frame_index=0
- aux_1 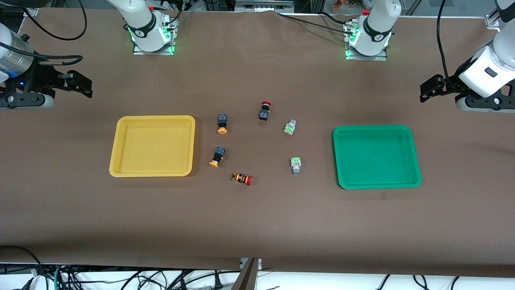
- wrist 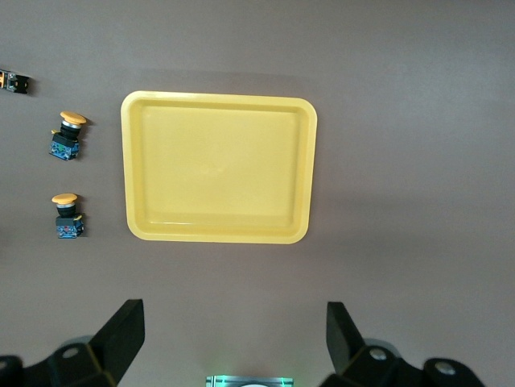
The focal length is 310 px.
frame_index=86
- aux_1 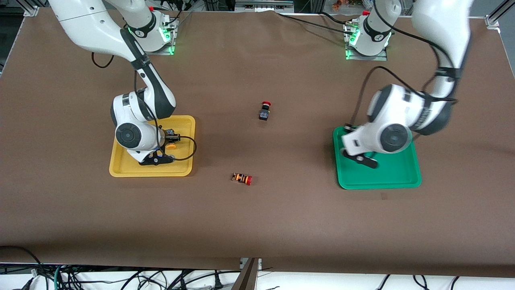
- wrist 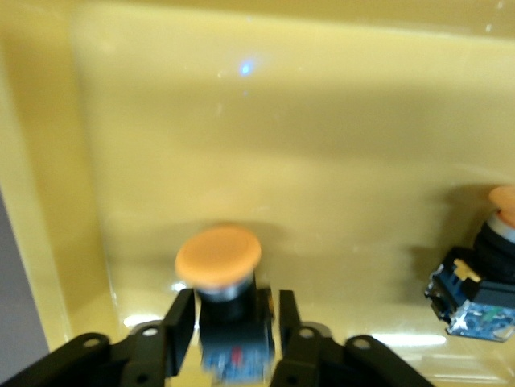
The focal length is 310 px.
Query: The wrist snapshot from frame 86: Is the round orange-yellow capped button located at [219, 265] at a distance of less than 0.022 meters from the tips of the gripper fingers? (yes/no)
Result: no
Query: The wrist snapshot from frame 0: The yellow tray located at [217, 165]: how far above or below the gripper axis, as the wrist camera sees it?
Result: 0.066 meters up
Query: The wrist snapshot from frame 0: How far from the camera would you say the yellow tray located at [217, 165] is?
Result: approx. 0.572 meters
